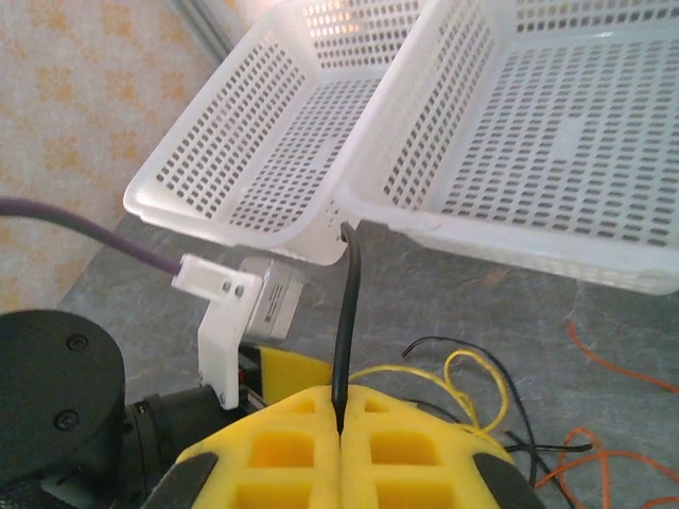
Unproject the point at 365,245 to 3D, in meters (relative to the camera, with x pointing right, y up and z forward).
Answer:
(0.021, 0.005, 0.405)

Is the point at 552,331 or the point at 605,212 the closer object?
the point at 552,331

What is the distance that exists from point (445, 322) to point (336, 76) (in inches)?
15.22

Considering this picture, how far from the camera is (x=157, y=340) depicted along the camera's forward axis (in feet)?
1.491

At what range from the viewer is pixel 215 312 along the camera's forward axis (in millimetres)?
223

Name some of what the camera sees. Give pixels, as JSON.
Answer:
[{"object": "black cable", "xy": [346, 308]}]

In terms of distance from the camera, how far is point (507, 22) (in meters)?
0.446

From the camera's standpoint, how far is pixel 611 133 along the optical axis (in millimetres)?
355

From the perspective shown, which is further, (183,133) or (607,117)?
(183,133)

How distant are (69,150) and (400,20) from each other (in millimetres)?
508

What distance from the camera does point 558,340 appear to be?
0.292 metres

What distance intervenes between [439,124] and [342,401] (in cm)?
35.6

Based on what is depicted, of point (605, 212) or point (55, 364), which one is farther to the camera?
point (605, 212)

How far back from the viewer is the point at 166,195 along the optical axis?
0.459 meters

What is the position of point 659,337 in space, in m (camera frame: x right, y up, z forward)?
(0.206, -0.057, 0.268)

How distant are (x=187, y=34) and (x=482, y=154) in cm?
60.0

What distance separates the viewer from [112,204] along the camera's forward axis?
68.0 cm

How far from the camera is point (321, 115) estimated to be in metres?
0.537
